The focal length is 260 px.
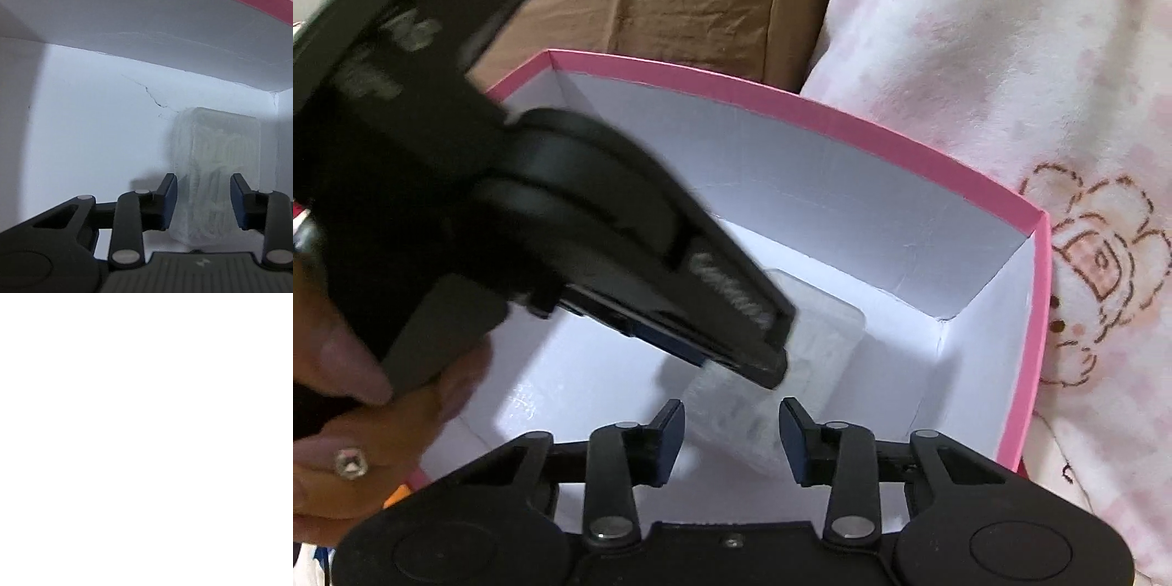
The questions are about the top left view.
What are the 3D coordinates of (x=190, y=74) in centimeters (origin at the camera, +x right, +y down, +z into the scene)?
(3.3, -5.5, 19.5)

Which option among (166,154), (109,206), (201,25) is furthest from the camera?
(166,154)

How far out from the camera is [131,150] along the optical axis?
0.18 m

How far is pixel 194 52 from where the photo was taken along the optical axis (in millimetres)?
162

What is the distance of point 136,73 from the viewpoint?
7.27 inches

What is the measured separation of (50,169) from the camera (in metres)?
0.16

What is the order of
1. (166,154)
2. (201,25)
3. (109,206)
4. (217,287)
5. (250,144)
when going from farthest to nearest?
1. (166,154)
2. (250,144)
3. (201,25)
4. (109,206)
5. (217,287)

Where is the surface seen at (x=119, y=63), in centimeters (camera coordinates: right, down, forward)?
(-2.1, -5.8, 18.1)

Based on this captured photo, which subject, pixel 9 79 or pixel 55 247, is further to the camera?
pixel 9 79

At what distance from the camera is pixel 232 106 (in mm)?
201

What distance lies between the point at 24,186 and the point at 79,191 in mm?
37

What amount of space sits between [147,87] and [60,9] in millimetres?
85

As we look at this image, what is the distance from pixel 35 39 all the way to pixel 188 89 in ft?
0.39

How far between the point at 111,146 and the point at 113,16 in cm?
8.2

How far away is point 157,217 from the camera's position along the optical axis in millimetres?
103

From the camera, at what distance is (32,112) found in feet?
0.53

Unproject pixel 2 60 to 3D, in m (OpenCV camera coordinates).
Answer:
(-0.104, -0.055, 0.158)

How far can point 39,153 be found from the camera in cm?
16.2

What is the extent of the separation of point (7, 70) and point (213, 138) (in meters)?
0.14

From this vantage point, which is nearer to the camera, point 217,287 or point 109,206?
point 217,287

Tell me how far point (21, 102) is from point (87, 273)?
135mm

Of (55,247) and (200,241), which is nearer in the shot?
(55,247)

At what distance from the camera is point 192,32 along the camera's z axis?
0.14m
